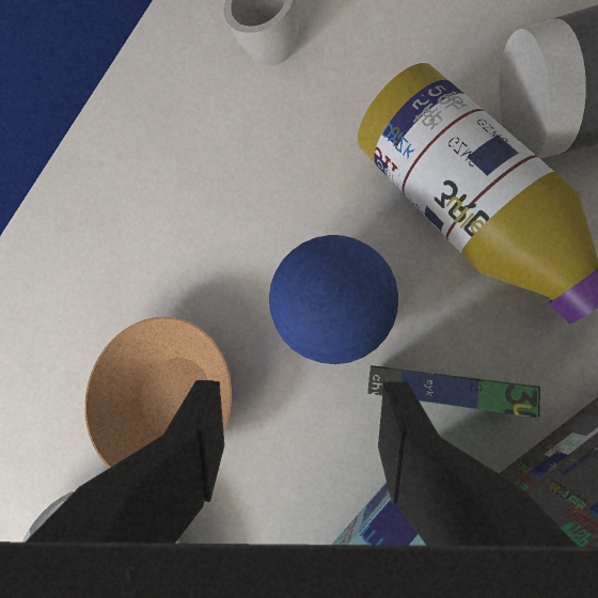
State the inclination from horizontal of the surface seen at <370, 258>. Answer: approx. 52°
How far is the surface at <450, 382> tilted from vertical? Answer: approx. 89°
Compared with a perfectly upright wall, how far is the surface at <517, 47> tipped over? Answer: approx. 0°
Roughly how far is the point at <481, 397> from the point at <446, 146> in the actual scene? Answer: approx. 117 mm
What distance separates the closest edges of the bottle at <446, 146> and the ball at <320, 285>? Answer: approx. 34 mm
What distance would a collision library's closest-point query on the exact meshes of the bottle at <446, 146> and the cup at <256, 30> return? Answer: approx. 94 mm
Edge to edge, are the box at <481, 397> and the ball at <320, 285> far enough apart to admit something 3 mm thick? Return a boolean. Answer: true
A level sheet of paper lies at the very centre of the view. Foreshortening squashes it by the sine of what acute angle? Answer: approx. 72°
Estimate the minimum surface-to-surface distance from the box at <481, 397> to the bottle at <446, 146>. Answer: approx. 36 mm
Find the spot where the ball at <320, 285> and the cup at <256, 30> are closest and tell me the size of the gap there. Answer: approx. 144 mm
